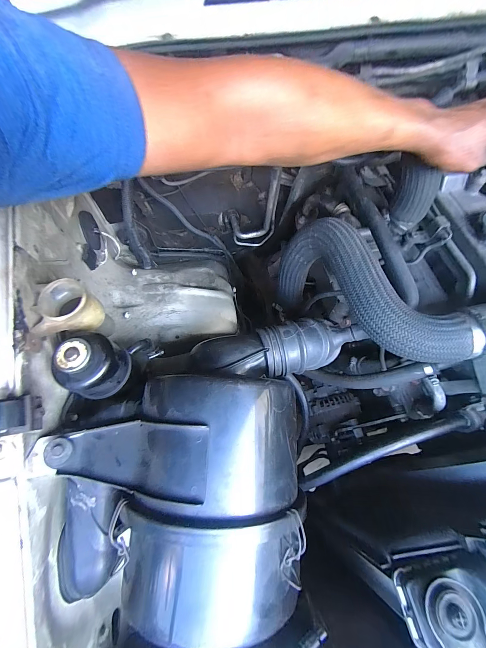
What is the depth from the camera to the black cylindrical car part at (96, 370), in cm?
33.7
